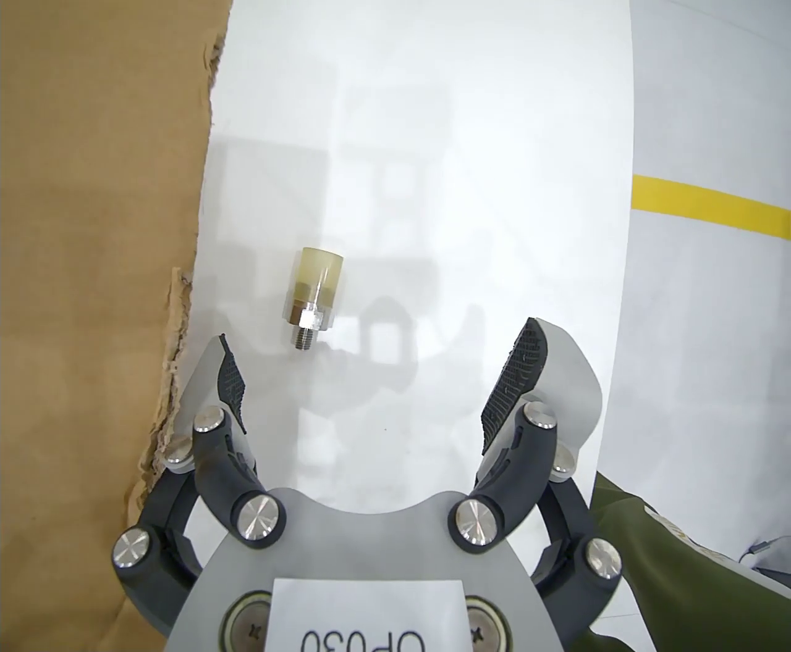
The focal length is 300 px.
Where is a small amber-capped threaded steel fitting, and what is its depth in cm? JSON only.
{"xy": [313, 296], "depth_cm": 17.6}
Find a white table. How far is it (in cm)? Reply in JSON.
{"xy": [432, 123], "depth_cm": 18.5}
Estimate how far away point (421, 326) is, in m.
0.191
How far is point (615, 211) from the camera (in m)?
0.187
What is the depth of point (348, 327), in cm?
19.1
